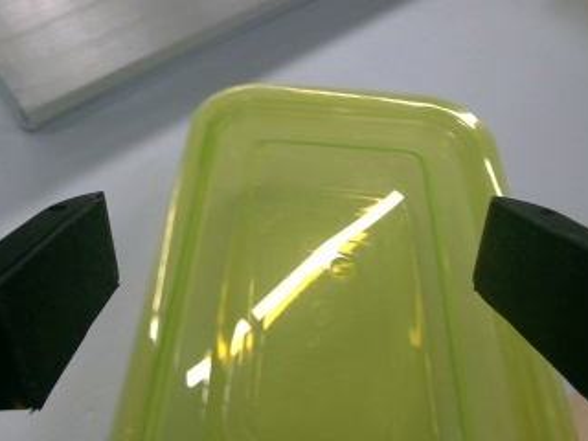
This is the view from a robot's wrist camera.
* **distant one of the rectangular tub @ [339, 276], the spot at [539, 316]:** the rectangular tub @ [339, 276]
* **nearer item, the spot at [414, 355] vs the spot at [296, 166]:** the spot at [414, 355]
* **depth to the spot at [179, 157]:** 20.1 cm
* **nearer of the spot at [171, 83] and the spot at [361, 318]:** the spot at [361, 318]
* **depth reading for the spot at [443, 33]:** 26.6 cm
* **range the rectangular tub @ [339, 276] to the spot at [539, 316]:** 9.5 cm
